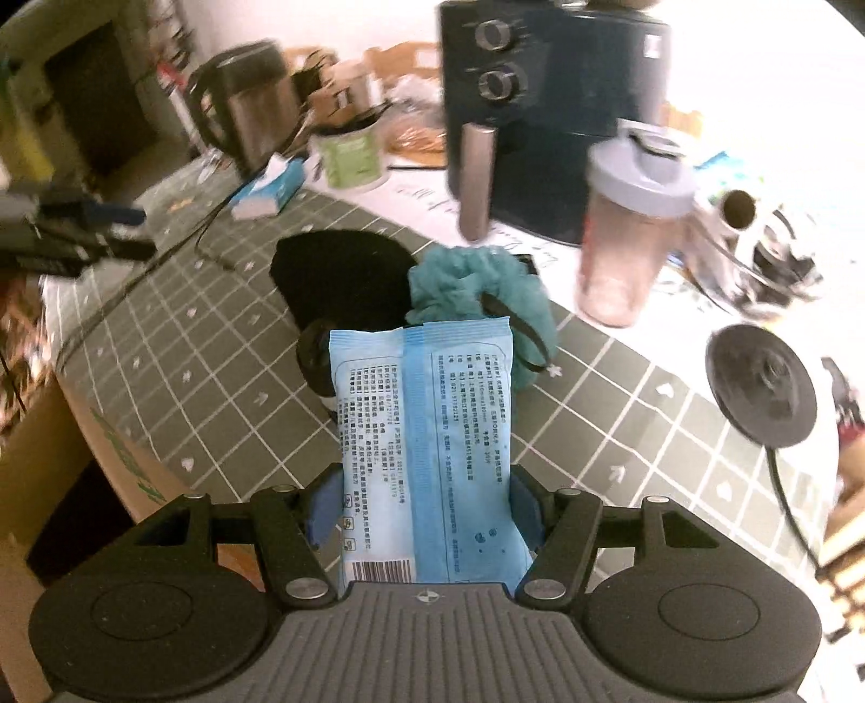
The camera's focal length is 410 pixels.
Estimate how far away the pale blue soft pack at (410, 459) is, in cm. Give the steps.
True size ≈ 5.8 cm
Edges: (343, 463), (510, 454)
Size in the image = sqrt((510 - 343)^2 + (463 - 454)^2) = 167 px
Distance from the camera = focal length * true size / size in the image = 410 * 5.8 / 167 = 14.2 cm
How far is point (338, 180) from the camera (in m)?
0.52
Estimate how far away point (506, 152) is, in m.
0.36
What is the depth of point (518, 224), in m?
0.43
